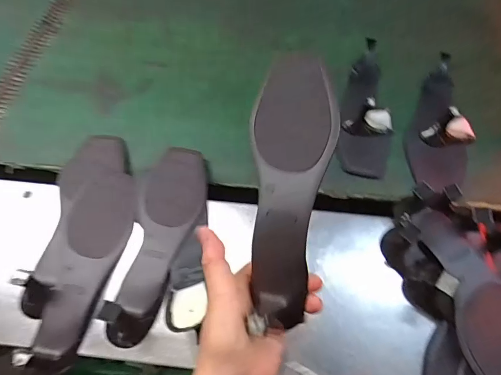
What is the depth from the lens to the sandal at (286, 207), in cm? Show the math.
Opposite edges: (294, 52), (294, 326)
Actual span parallel to the image plane ~ 23.5 cm
Span in pixels = 326 - 52 = 274 px
Focal length ~ 360 px
Depth = focal length * actual span / span in pixels = 360 * 23.5 / 274 = 30.9 cm
